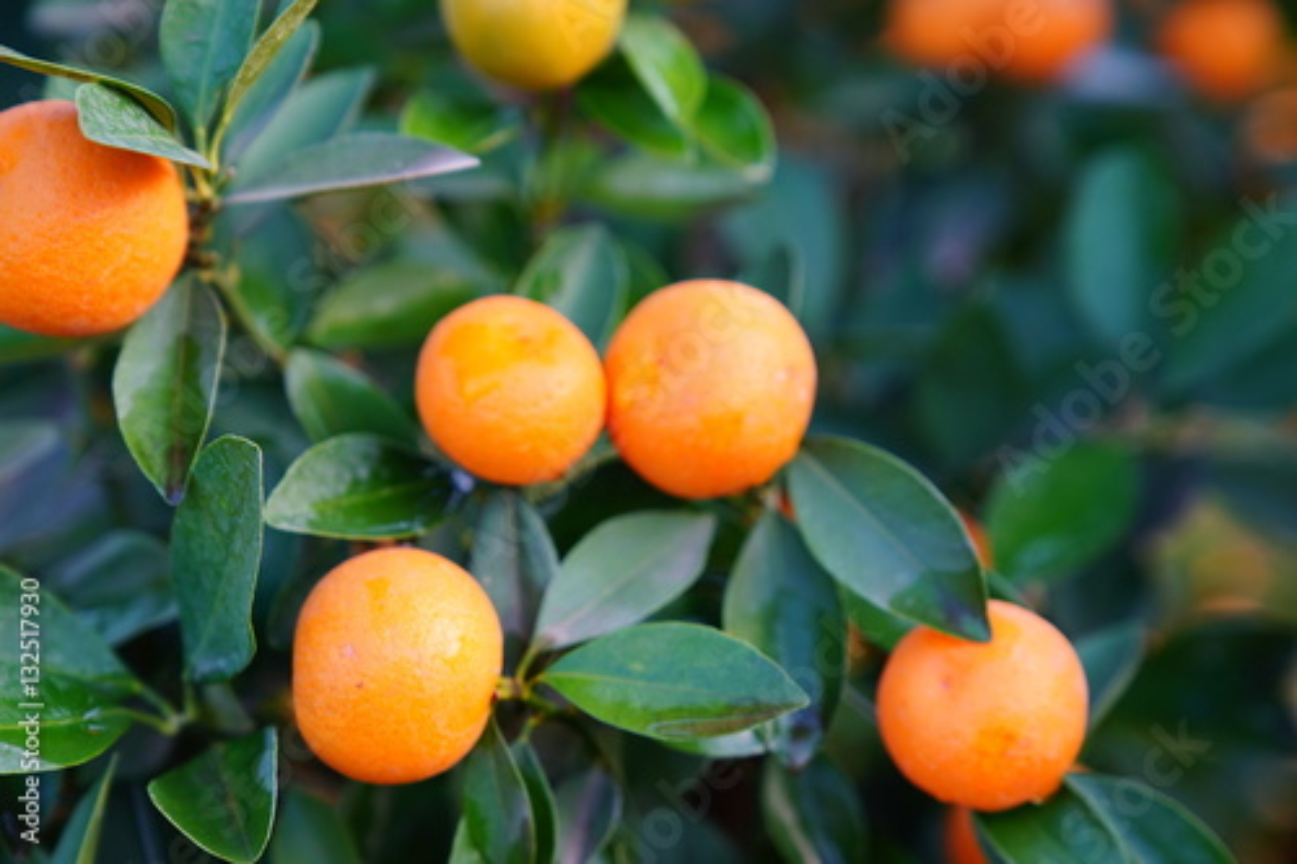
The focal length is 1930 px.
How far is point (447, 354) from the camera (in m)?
0.330
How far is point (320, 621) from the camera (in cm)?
31.0
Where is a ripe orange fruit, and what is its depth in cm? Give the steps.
Location: (395, 665)
Opposite edges: (372, 782), (418, 551)
Size in the image = sqrt((418 - 372)^2 + (782 - 551)^2) = 236 px
Physical size ≈ 3.7 cm
Depth = focal length * physical size / size in the image = 1930 * 3.7 / 236 = 30.3 cm
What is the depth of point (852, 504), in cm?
34.7
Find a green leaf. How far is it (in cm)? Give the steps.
Location: (675, 683)
Opposite edges: (546, 673), (805, 694)
Size in the image = sqrt((805 - 546)^2 + (694 - 673)^2) = 260 px
Physical size ≈ 4.3 cm
Depth = focal length * physical size / size in the image = 1930 * 4.3 / 260 = 31.9 cm
